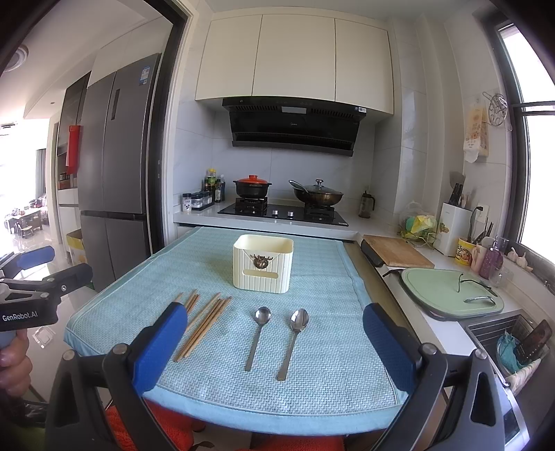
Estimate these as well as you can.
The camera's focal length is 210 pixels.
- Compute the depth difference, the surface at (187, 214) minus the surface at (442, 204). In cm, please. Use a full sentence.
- The extra depth of the surface at (187, 214) over the surface at (442, 204) is 31.6 cm.
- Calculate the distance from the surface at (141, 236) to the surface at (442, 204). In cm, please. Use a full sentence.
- Measured in 3D, the distance from the surface at (141, 236) to the surface at (442, 204) is 172.5 cm.
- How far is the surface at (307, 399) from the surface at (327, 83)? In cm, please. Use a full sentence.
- The surface at (327, 83) lies at a distance from the surface at (307, 399) of about 141.4 cm.
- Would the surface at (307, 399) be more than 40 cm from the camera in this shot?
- no
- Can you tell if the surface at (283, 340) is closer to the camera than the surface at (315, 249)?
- yes
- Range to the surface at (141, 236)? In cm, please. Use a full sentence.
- Looking through the camera, the surface at (141, 236) is about 113.9 cm away.
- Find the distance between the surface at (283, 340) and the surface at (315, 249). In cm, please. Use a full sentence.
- The actual distance between the surface at (283, 340) and the surface at (315, 249) is close to 56.9 cm.
